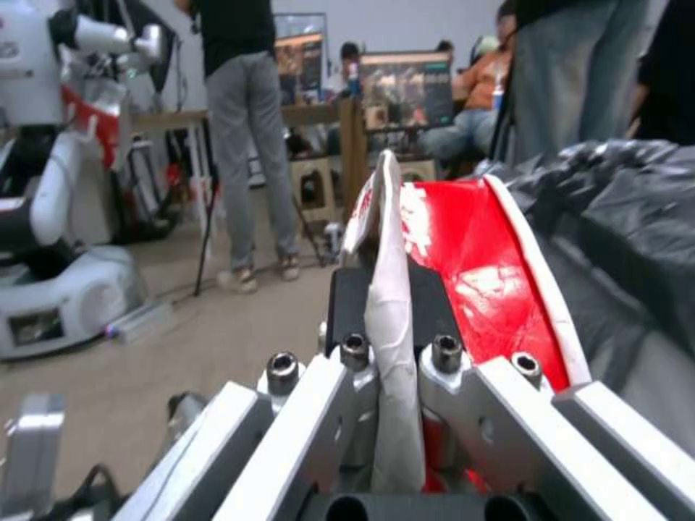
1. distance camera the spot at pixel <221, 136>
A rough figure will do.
1.6 m.
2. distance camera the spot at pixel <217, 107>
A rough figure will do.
1.6 m.
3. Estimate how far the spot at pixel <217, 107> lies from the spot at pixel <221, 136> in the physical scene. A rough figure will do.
0.1 m.
